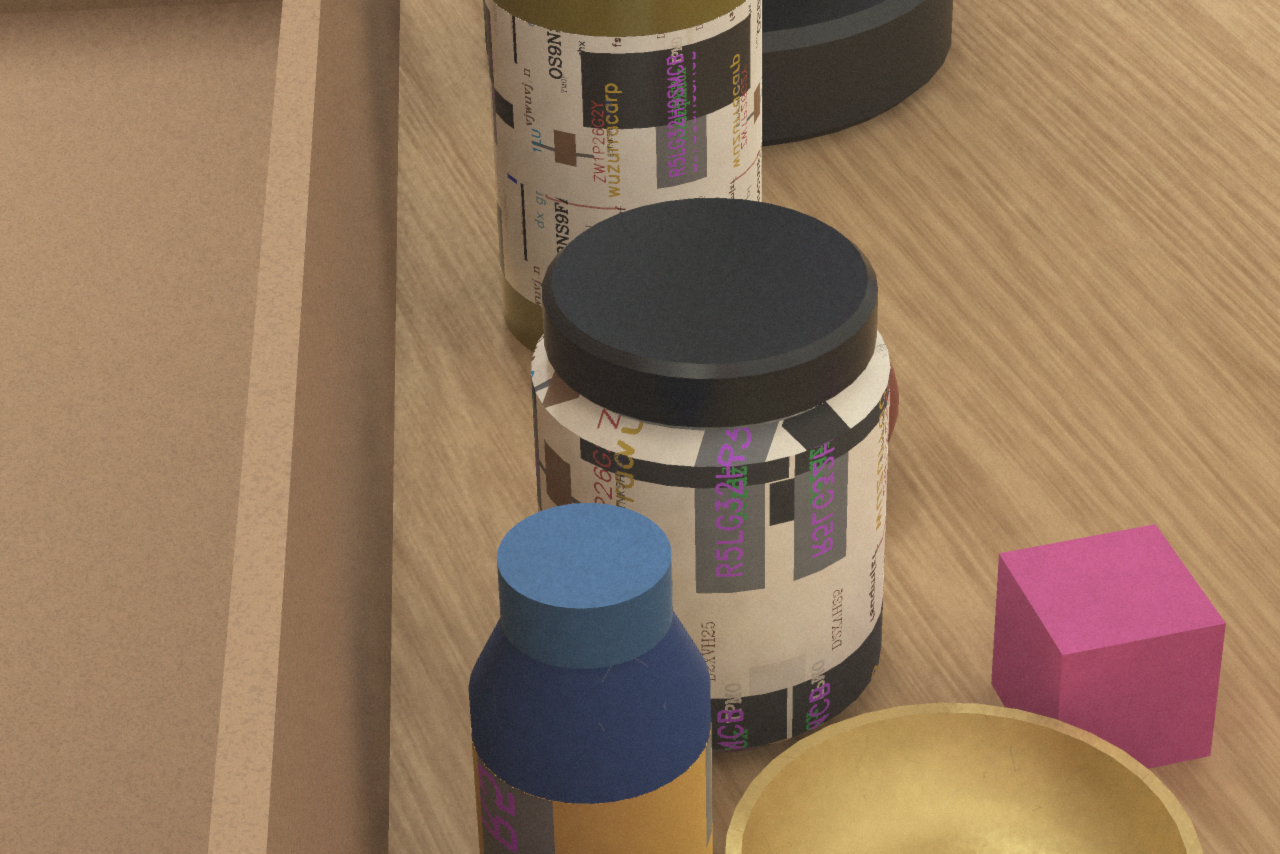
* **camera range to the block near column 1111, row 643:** 57.1 cm.
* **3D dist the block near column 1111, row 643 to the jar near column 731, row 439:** 8.7 cm.
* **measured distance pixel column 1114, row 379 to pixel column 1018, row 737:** 15.9 cm.
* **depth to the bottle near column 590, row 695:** 49.8 cm.
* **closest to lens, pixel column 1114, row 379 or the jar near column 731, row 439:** The jar near column 731, row 439.
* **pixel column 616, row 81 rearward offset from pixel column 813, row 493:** 10.8 cm.
